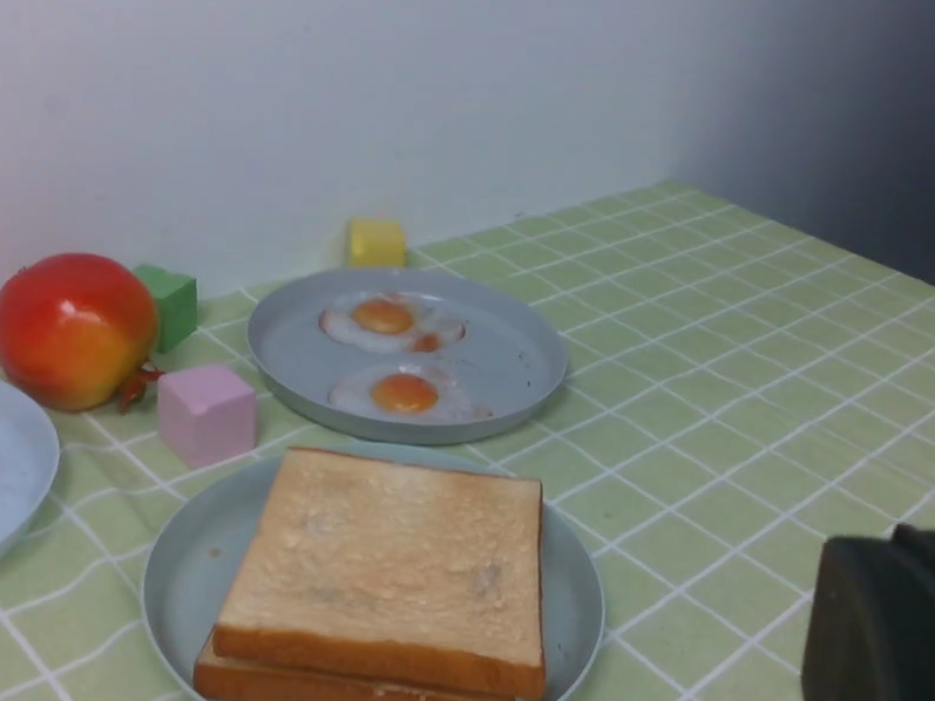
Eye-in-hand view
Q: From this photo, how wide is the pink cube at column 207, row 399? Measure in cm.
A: 4.8 centimeters or so.
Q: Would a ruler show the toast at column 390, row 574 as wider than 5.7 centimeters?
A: yes
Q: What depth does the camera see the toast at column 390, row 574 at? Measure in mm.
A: 398 millimeters.
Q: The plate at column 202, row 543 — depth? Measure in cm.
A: Estimated at 45.7 centimeters.
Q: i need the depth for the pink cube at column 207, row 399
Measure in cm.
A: I'd estimate 50.3 centimeters.
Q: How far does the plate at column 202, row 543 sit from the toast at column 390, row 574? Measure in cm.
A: I'd say 10.4 centimeters.
